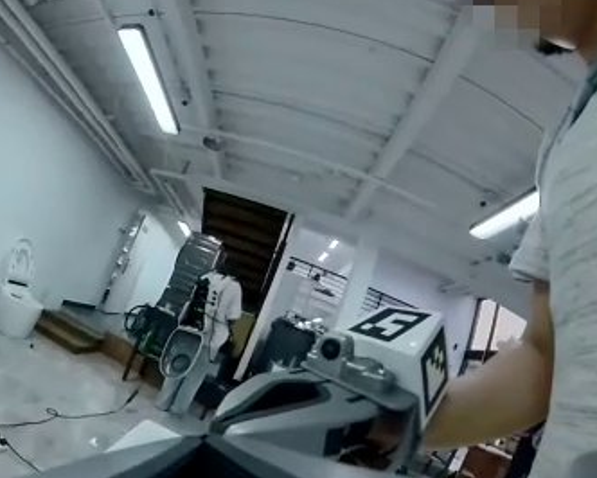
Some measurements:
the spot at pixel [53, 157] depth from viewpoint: 7.4 ft
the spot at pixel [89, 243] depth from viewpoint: 10.5 ft
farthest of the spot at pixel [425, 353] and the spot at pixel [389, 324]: the spot at pixel [389, 324]
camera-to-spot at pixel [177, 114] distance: 9.2 ft
